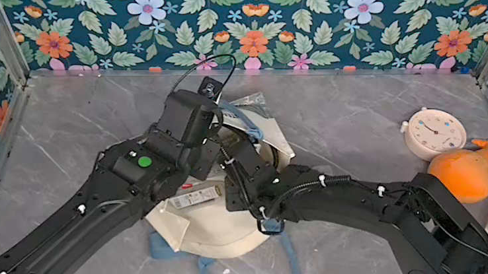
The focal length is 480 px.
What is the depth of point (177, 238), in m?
0.835
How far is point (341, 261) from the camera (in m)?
0.932
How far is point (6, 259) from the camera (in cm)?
45.5
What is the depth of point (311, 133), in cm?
111.7
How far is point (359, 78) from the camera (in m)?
1.231
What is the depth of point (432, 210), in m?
0.592
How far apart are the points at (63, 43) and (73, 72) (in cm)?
9.0
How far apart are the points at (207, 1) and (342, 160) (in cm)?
47.3
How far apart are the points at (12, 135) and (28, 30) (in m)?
0.255
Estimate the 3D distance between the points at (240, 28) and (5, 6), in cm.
54.8
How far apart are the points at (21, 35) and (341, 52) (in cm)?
79.5
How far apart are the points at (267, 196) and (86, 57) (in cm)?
71.1
